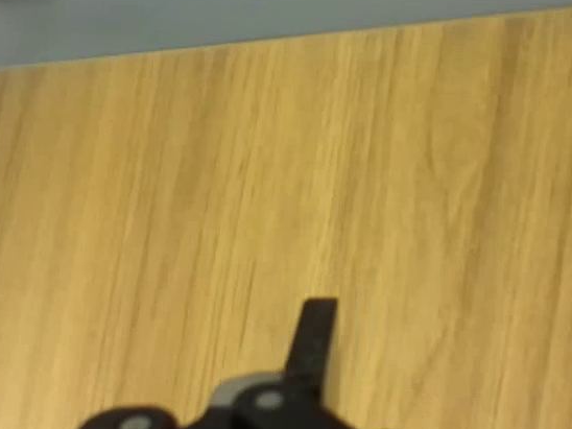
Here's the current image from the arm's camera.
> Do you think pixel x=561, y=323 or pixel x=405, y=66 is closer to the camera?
Pixel x=561, y=323.
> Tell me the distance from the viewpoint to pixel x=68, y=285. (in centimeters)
37.2 centimeters.
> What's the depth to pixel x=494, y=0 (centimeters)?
64.5 centimeters.
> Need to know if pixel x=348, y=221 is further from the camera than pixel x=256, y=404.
Yes.
